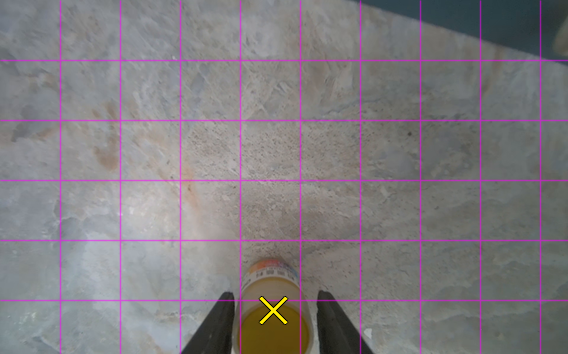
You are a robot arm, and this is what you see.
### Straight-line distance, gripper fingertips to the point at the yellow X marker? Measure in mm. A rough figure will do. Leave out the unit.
18

